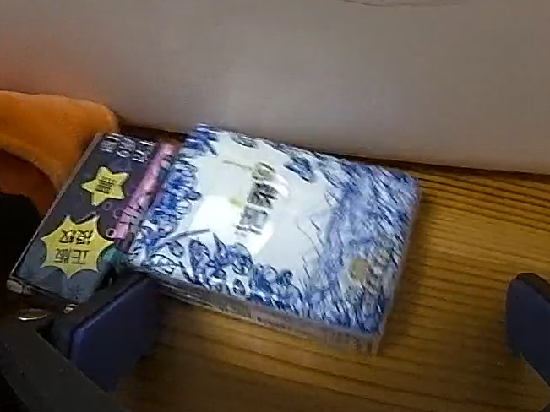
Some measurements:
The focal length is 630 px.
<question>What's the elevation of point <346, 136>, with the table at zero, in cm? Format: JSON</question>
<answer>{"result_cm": 2.0}</answer>
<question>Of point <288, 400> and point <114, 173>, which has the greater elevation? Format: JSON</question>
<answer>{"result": "point <114, 173>"}</answer>
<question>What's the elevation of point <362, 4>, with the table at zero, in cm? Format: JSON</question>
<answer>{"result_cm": 6.8}</answer>
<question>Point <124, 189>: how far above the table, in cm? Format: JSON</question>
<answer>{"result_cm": 2.3}</answer>
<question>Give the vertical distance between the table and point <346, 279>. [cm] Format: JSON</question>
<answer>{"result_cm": 2.1}</answer>
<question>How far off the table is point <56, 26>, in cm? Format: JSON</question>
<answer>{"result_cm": 5.2}</answer>
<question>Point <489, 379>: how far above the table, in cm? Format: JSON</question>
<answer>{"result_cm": 0.0}</answer>
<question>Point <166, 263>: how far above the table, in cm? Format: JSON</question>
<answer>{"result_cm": 2.2}</answer>
